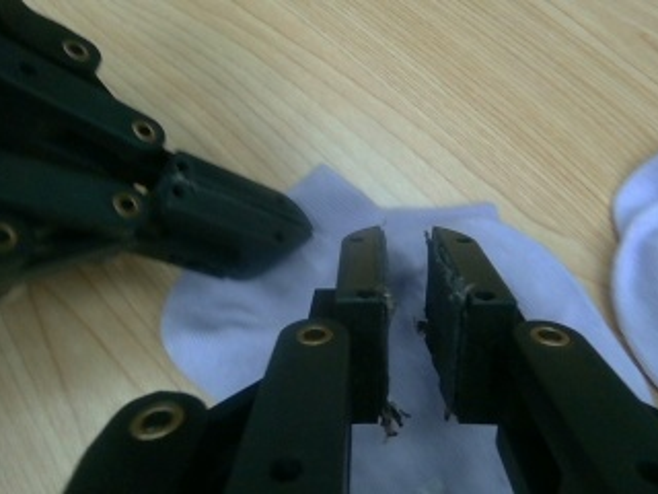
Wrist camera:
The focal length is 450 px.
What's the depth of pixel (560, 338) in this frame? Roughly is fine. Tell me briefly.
Estimated at 6 cm.
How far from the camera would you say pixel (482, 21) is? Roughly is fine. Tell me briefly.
Somewhere near 17 cm.
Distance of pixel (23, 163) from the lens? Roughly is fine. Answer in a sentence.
Its depth is about 8 cm.
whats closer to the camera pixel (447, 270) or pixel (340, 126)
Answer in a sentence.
The closer one is pixel (447, 270).
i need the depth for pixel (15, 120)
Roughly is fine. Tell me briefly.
10 cm from the camera.
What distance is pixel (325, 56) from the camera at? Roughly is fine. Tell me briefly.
Depth: 17 cm.
